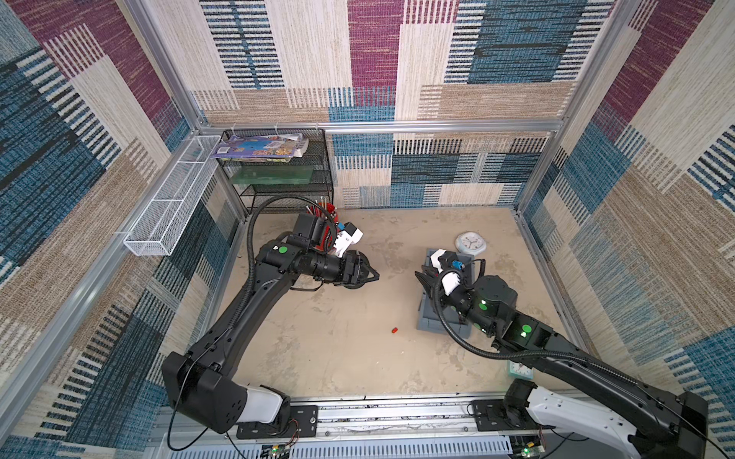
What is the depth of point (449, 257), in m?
0.566
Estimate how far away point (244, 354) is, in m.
0.463
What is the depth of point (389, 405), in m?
0.786
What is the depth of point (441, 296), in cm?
60.4
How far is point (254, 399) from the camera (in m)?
0.544
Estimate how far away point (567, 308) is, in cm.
99.7
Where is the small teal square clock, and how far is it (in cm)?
(516, 368), 81.0 cm
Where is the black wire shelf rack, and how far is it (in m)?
(259, 169), 1.050 m
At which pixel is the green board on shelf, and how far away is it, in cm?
(254, 174), 100.0 cm
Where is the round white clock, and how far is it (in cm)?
(474, 243), 108.6 cm
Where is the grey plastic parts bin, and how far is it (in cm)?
(456, 327), 85.0 cm
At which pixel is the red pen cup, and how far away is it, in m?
(326, 210), 1.045 m
